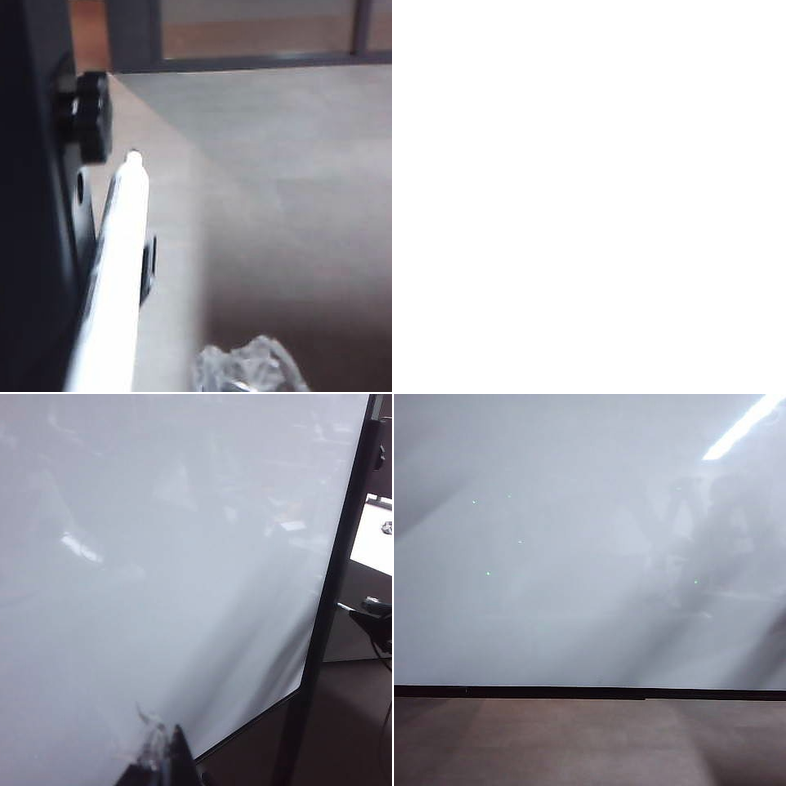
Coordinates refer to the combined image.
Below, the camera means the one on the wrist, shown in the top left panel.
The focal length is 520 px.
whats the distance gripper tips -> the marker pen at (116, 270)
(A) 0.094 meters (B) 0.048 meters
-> (B) 0.048 meters
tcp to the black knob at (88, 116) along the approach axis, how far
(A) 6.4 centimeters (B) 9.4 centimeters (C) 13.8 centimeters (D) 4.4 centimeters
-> (D) 4.4 centimeters
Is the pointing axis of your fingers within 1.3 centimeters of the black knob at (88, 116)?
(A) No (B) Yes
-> (A) No
